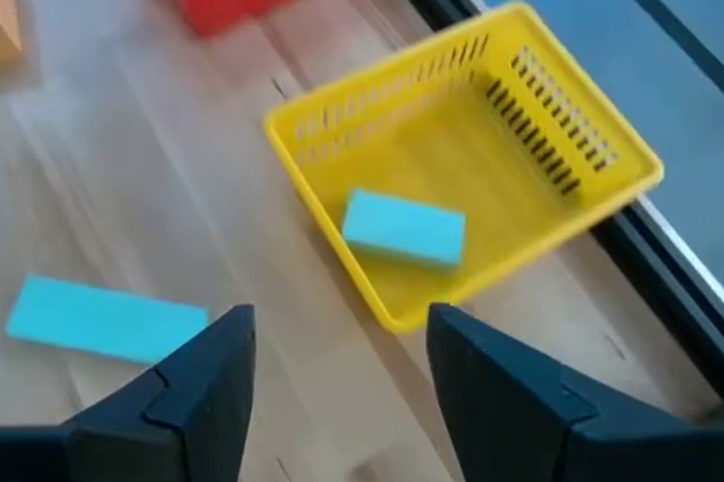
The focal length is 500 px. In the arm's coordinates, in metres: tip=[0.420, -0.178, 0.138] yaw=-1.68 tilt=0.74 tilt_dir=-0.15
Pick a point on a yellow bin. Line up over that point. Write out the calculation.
Yellow bin: pixel (475, 164)
Where the gripper would land: (312, 388)
Error right in the image ≈ 0.093 m
Error up in the image ≈ 0.123 m
Image right, in the arm's axes = (cos(yaw), sin(yaw)) = (cos(-1.68), sin(-1.68)) = (-0.109, -0.994)
Image up, in the arm's axes = (-sin(yaw), cos(yaw)) = (0.994, -0.109)
Move = error right × image right + error up × image up = 0.093 × (-0.109, -0.994) + 0.123 × (0.994, -0.109) = (0.112, -0.106) m
New position = tip + move = (0.420, -0.178) + (0.112, -0.106) = (0.532, -0.284) m
Length of the move = √(0.112² + (-0.106)²) = 0.154 m
Already lined up (within 0.02 m)? 0.154 ≥ 0.02, so no
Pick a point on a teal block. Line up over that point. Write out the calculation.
Teal block: pixel (401, 228)
Where the gripper would land: (312, 388)
Error right in the image ≈ 0.044 m
Error up in the image ≈ 0.075 m
Image right, in the arm's axes = (cos(yaw), sin(yaw)) = (cos(-1.68), sin(-1.68)) = (-0.109, -0.994)
Image up, in the arm's axes = (-sin(yaw), cos(yaw)) = (0.994, -0.109)
Move = error right × image right + error up × image up = 0.044 × (-0.109, -0.994) + 0.075 × (0.994, -0.109) = (0.070, -0.052) m
New position = tip + move = (0.420, -0.178) + (0.070, -0.052) = (0.490, -0.230) m
Length of the move = √(0.070² + (-0.052)²) = 0.087 m
Already lined up (within 0.02 m)? 0.087 ≥ 0.02, so no
